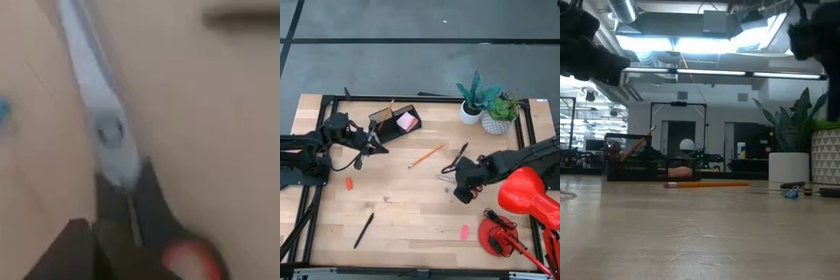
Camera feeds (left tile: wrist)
Depth estimate for the red-handled scissors @ (111, 159), please. Answer: 206 mm.
How far back from the lens is pixel (162, 2)? Answer: 208 mm.
For this image, determine the depth of pixel (10, 155). Answer: 202 mm.
